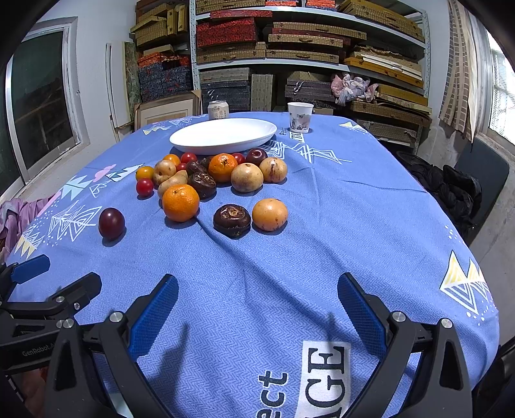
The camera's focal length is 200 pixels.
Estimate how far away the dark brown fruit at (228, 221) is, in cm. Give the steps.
True size: about 4.0 cm
Edges: (213, 221), (250, 221)
Apparent size = 250 - 213 = 37 px
Depth = focal length * true size / apparent size = 200 * 4.0 / 37 = 21.6 cm
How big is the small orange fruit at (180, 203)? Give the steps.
True size: about 4.5 cm
Edges: (180, 184), (180, 222)
Apparent size = 222 - 184 = 38 px
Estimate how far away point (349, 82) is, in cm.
107.9
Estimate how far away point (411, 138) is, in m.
1.168
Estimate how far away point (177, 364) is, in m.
0.106
